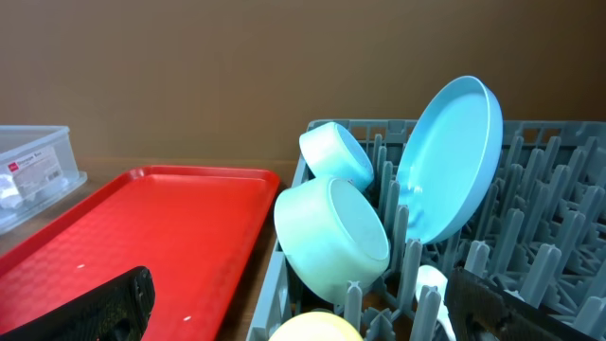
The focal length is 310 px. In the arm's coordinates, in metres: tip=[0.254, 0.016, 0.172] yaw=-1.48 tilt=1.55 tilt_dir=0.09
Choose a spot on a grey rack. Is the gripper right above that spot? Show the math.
Grey rack: pixel (548, 256)
Where the gripper would land: below the picture
Gap right in the picture: about 0.195 m
Gap up in the picture: about 0.119 m
Picture right, in the arm's axes = (cos(yaw), sin(yaw)) = (cos(-1.48), sin(-1.48)) = (0.091, -0.996)
Picture up, in the arm's axes = (-sin(yaw), cos(yaw)) = (0.996, 0.091)
Move = gap right * picture right + gap up * picture up = 0.195 * (0.091, -0.996) + 0.119 * (0.996, 0.091) = (0.136, -0.183) m
Goal = tip + move = (0.254, 0.016) + (0.136, -0.183) = (0.390, -0.167) m
Length of the move = sqrt(0.136^2 + (-0.183)^2) = 0.228 m
Lined up (within 0.02 m)? 0.228 >= 0.02, so no
